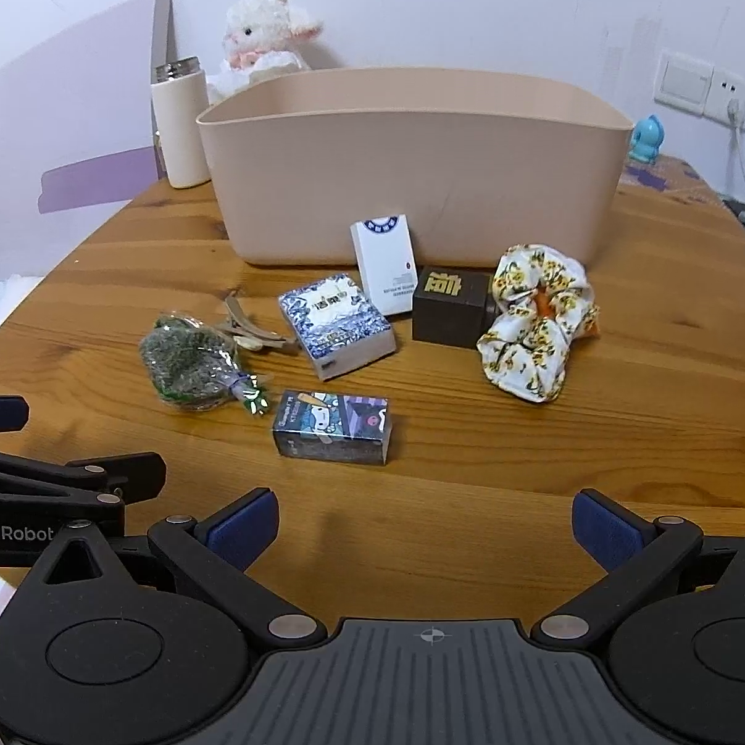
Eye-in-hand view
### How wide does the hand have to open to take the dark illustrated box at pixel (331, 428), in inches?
Approximately 1.2 in

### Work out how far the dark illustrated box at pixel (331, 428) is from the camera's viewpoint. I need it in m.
Approximately 0.200 m

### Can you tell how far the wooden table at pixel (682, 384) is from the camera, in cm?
Approximately 25.6 cm

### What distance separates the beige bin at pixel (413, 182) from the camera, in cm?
Approximately 26.2 cm

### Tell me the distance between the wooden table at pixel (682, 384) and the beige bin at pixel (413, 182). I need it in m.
Approximately 0.207 m

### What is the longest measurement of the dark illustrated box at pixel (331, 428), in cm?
Approximately 5.4 cm

